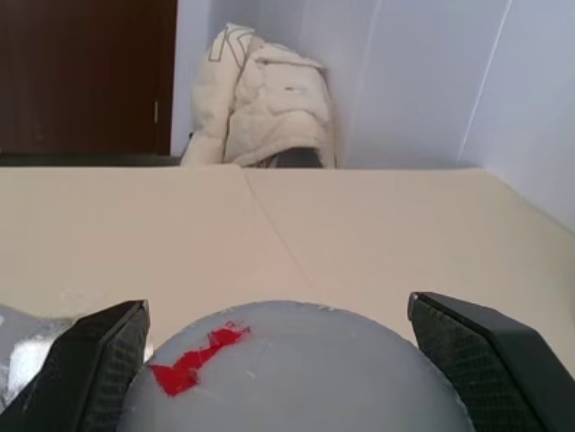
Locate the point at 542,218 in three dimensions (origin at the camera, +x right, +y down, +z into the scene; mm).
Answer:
(339, 5, 790)

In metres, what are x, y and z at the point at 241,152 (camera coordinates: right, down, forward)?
(-0.108, -0.145, 1.314)

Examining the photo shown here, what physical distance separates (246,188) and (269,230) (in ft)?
0.346

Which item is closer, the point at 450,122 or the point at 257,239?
the point at 257,239

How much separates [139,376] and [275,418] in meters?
0.022

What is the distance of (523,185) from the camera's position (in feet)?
2.732

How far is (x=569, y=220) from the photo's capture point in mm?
761

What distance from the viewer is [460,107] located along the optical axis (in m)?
0.945

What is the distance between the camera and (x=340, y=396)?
0.076 meters

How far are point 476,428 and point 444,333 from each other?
17 mm

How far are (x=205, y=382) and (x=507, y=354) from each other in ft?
0.131

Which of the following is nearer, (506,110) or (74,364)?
(74,364)

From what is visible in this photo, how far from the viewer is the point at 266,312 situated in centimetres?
8.9

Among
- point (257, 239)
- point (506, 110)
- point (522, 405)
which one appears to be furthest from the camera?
point (506, 110)

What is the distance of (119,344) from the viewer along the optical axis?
77 mm

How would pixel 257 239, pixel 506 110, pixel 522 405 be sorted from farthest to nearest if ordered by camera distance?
pixel 506 110, pixel 257 239, pixel 522 405

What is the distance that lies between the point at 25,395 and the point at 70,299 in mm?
448

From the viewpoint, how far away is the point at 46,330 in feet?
0.796

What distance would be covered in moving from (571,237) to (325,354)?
29.87 inches

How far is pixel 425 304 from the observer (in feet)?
0.335

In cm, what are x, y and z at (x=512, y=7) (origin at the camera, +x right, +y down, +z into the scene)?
(31.3, -29.1, 84.8)

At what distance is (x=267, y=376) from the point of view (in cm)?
7.7
